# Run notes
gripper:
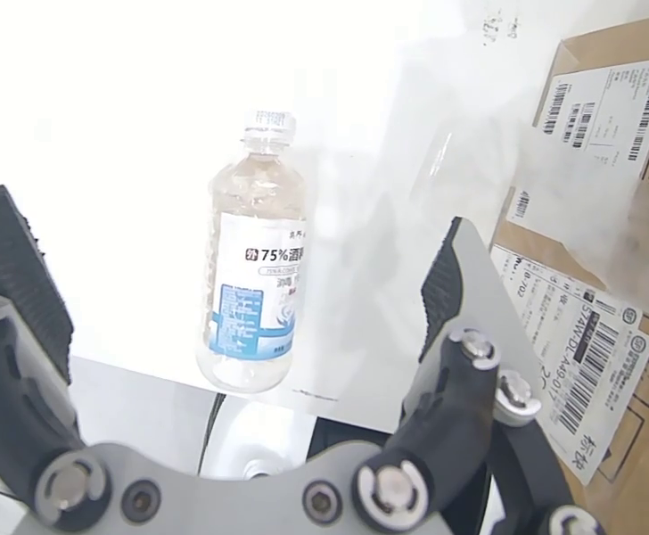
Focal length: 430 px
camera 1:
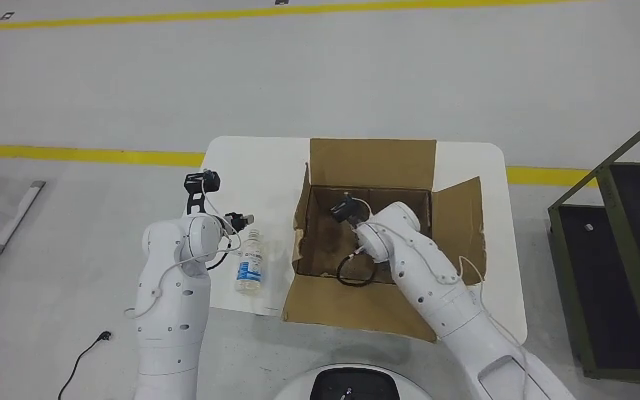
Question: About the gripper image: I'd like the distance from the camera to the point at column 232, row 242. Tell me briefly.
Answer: 251mm, roughly.

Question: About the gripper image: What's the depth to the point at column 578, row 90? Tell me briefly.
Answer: Roughly 272mm from the viewpoint.

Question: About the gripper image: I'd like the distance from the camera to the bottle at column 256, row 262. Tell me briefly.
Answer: 255mm.

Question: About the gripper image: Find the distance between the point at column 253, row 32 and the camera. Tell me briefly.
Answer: It's about 268mm away.

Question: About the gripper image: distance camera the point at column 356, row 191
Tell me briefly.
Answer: The point at column 356, row 191 sits about 313mm away.

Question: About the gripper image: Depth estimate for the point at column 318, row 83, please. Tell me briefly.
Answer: I'd say 285mm.

